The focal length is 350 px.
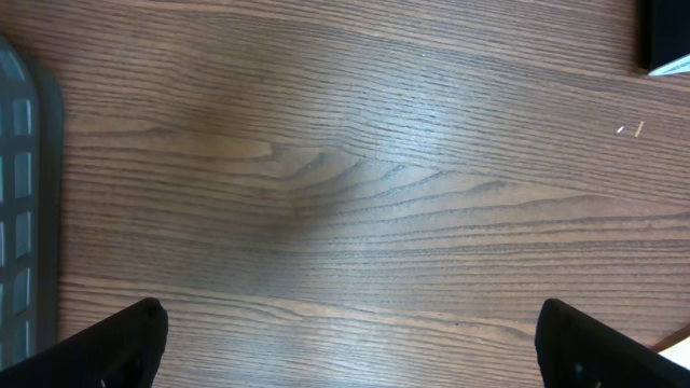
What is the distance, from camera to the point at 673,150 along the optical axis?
28.8 cm

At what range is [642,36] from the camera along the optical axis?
10.60 inches

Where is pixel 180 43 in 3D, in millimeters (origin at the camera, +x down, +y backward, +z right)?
(-107, -245, -117)

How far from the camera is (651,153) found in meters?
0.287

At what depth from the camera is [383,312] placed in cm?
29.3

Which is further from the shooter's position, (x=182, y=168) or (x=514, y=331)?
(x=514, y=331)

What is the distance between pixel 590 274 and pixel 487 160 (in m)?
0.142

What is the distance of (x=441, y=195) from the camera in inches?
10.99

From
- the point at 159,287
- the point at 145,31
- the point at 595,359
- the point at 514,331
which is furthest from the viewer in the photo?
the point at 514,331

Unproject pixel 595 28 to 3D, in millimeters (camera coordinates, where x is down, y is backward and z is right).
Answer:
(-128, -266, 191)

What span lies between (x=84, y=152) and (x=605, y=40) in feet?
1.314

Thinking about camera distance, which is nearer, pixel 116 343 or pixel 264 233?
pixel 116 343

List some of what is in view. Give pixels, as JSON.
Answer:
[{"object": "grey mesh basket", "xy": [22, 194]}]

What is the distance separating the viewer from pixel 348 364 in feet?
0.981

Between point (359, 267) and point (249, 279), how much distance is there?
0.088m

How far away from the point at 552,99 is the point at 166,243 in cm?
32.0

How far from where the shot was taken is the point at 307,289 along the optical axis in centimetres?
28.4

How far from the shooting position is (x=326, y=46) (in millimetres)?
253
